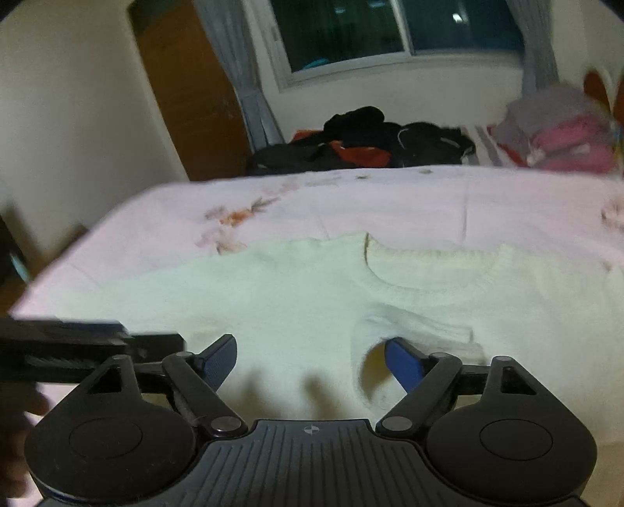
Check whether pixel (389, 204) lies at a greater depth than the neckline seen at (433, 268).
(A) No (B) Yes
B
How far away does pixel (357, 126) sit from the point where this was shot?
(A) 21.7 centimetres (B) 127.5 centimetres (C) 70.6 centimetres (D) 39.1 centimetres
B
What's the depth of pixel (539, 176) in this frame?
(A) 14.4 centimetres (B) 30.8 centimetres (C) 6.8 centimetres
B
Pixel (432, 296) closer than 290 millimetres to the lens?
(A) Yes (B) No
A
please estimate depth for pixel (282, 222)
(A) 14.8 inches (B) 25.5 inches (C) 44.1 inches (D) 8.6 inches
A
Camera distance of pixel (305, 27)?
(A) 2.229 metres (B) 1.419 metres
B
